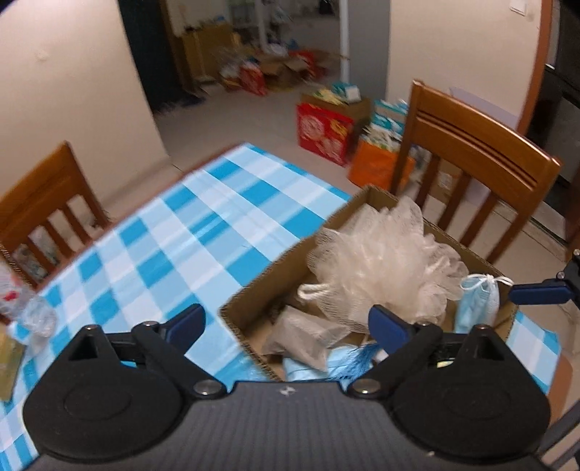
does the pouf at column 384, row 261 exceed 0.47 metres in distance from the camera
No
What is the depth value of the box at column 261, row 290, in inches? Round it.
11 inches
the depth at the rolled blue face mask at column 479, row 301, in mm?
231 millimetres
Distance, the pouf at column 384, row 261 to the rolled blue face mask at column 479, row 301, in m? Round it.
0.13 metres
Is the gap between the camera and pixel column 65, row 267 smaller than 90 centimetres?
Yes
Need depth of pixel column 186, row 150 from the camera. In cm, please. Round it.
208 centimetres
